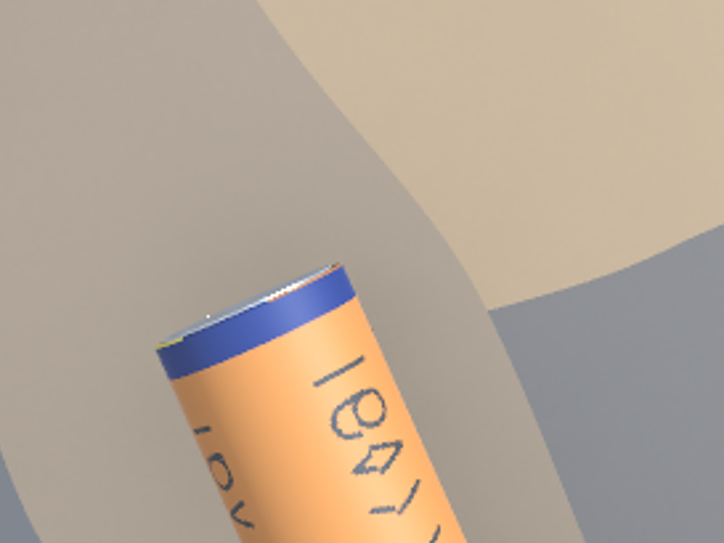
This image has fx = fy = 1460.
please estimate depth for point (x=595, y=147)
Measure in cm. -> about 13.6 centimetres
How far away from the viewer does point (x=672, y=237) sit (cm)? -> about 13.6 centimetres
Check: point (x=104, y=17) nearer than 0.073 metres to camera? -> no
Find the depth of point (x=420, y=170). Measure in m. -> about 0.138 metres
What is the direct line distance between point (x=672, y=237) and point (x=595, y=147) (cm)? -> about 1.1 centimetres
